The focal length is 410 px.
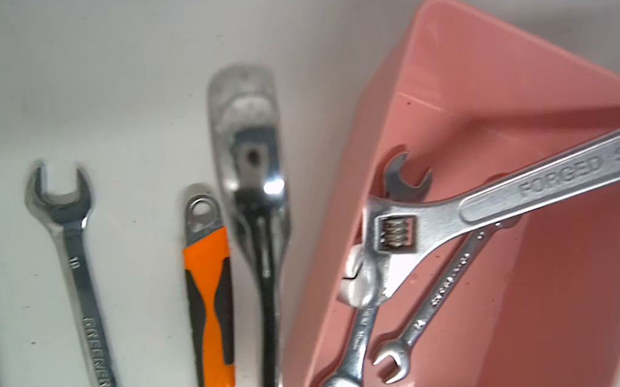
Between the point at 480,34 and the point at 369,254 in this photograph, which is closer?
the point at 480,34

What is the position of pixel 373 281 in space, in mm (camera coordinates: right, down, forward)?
(38, 51, 248)

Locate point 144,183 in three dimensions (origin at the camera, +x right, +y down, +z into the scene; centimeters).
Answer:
(-10.2, -0.5, 24.4)

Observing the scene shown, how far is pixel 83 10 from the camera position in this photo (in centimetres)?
24.4

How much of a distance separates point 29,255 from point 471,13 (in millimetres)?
263

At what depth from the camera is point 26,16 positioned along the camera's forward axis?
23.7cm

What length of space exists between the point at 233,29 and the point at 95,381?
21.9 cm

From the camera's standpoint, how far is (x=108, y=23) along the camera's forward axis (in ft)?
0.807

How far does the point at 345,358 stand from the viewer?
262mm

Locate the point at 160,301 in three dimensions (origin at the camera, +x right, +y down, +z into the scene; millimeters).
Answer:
(-93, 63, 242)

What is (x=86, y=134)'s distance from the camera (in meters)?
0.239

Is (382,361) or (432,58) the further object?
(382,361)

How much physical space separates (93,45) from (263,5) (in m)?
0.105

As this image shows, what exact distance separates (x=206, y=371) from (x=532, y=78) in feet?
0.774

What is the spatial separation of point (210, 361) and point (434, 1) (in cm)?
21.0

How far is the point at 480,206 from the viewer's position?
0.235m

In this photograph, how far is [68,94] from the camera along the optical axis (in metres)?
0.239

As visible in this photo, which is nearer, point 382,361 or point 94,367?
point 94,367

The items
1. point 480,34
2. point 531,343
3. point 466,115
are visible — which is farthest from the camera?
point 466,115

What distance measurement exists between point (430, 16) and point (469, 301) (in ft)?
0.575

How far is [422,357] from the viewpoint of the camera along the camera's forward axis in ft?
0.903

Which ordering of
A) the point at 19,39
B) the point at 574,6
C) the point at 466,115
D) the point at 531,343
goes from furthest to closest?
the point at 574,6
the point at 466,115
the point at 531,343
the point at 19,39

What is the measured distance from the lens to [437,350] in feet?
0.911
